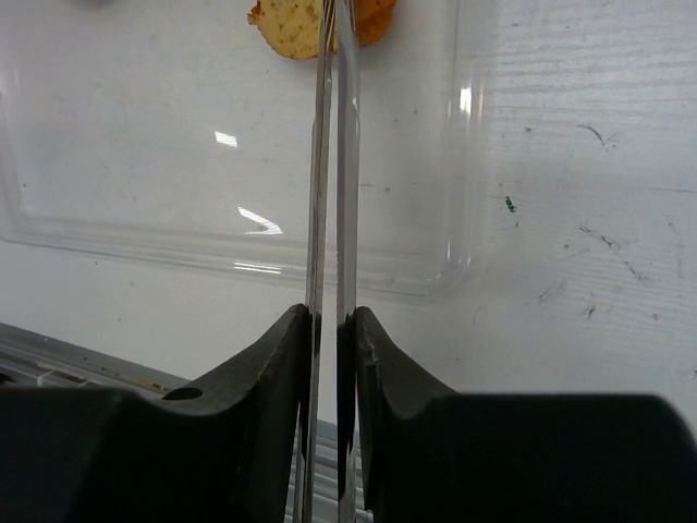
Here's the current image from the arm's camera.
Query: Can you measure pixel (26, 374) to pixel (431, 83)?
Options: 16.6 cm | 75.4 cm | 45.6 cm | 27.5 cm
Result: 45.6 cm
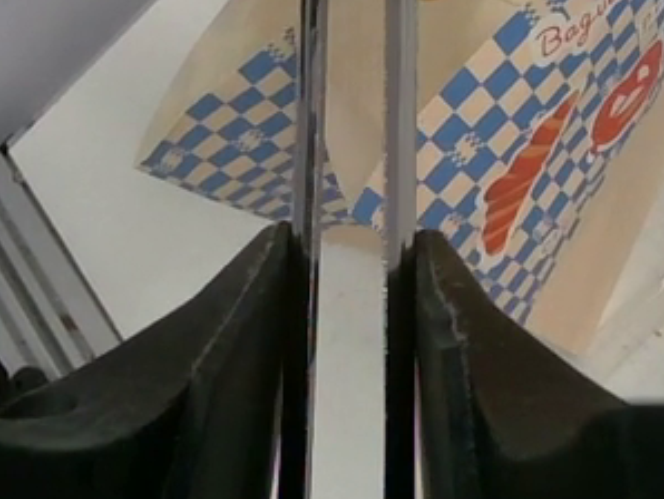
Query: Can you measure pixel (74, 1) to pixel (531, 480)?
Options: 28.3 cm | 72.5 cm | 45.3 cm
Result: 72.5 cm
